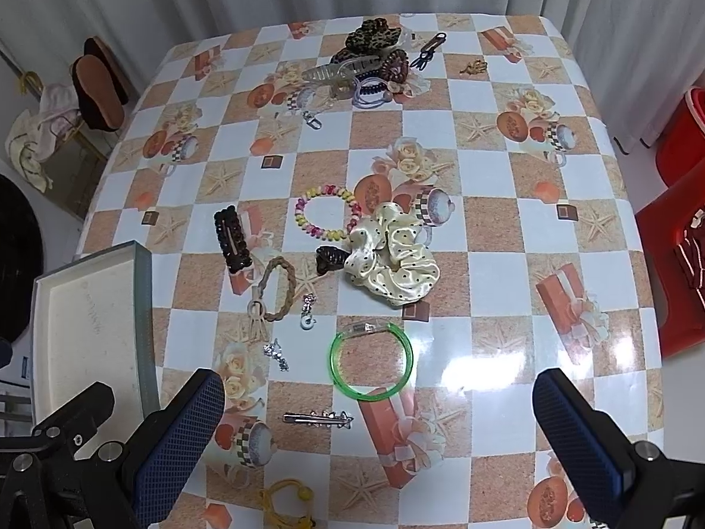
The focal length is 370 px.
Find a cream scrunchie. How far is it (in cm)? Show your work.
Pixel: (391, 229)
Edges: (354, 228), (434, 284)
Size in pixels = √((434 - 354)² + (284 - 228)²) = 98 px
Physical size ≈ 9.0 cm
Depth = focal length · physical size / size in pixels = 370 · 9.0 / 98 = 34.0 cm
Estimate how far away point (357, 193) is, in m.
0.397
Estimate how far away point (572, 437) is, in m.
0.082
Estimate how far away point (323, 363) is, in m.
0.334
